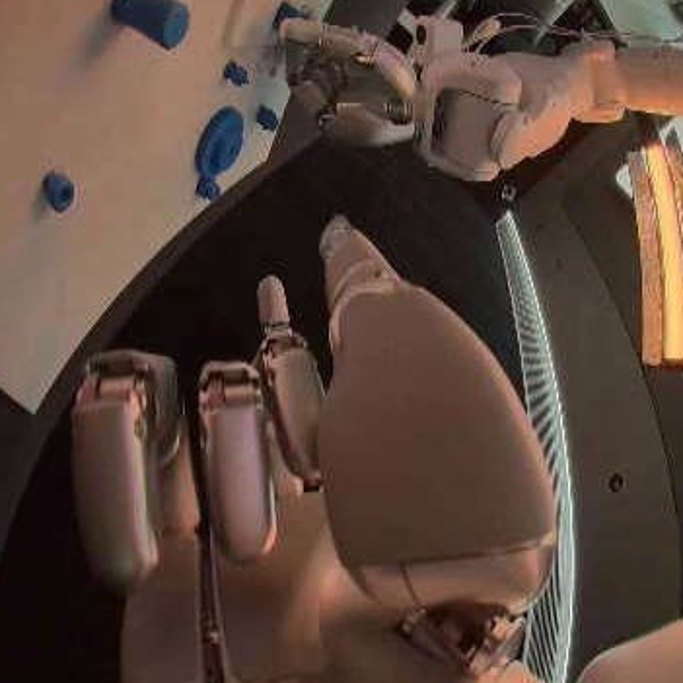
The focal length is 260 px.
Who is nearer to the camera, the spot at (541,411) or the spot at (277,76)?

It looks like the spot at (277,76) is nearer.

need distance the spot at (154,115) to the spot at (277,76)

Straight line: 0.17 m.

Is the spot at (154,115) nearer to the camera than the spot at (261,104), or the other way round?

The spot at (154,115) is nearer the lens.

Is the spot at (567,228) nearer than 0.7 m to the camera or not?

No

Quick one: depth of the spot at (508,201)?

It's about 2.17 m away.

